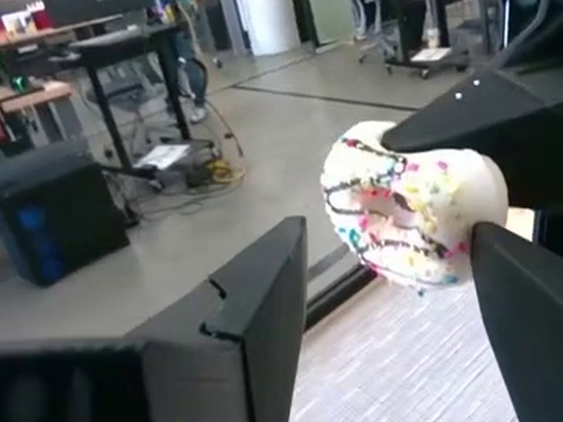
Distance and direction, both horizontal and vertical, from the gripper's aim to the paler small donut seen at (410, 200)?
0.3cm right, then 0.8cm up
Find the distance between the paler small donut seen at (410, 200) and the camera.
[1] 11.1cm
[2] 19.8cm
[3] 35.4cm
[1] 11.1cm
